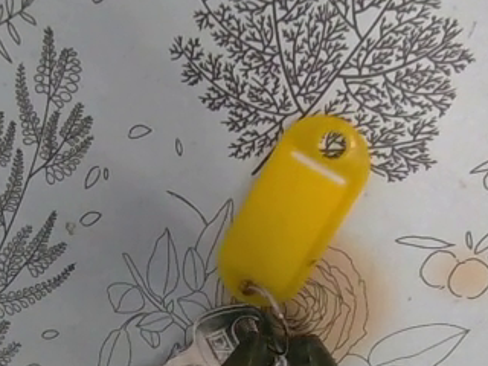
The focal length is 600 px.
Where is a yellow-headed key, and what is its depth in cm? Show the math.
Location: (304, 194)
Edge pixels: (239, 297), (347, 122)
Apparent size = sqrt((347 - 239)^2 + (297 - 122)^2) = 206 px
True size: about 4.9 cm
Depth = focal length * true size / apparent size = 600 * 4.9 / 206 = 14.3 cm
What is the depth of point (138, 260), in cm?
14.7
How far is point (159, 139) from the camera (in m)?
0.14
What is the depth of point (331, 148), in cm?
13.5
